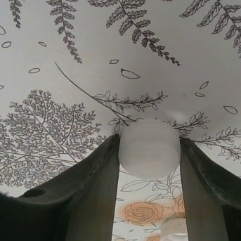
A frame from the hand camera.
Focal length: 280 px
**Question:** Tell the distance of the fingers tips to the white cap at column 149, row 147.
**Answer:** 15mm.

